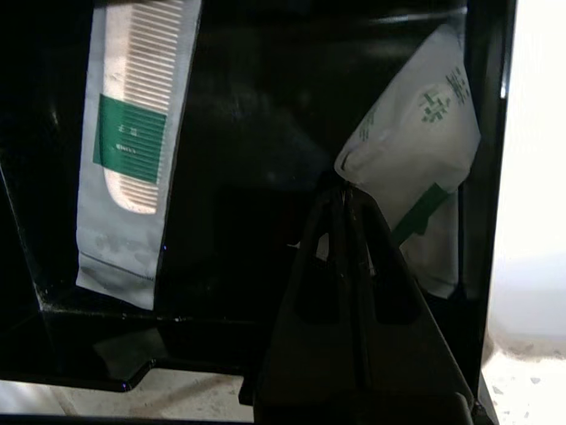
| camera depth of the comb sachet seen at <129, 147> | 16.2 cm |
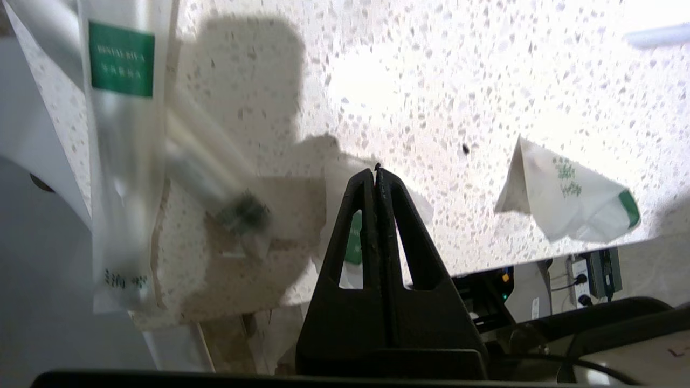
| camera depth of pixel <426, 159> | 21.1 cm |
